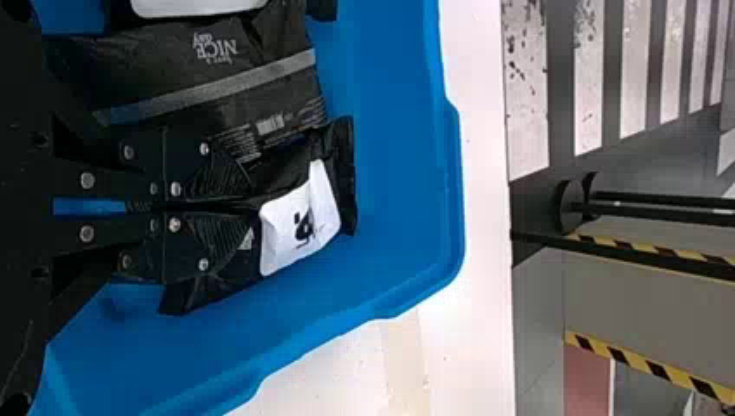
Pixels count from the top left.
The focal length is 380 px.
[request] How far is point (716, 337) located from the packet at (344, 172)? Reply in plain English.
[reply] 235.0 cm or so.
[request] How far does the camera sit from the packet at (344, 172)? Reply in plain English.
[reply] Depth: 27.4 cm.
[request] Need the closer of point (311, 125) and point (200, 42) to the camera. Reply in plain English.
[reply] It looks like point (200, 42) is nearer.
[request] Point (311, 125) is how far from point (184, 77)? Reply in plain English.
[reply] Around 7.2 cm, point to point.
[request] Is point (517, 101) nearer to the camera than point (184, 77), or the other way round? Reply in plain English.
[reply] Point (184, 77) is nearer the lens.
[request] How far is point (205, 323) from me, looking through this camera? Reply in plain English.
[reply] It's about 20.4 cm away.
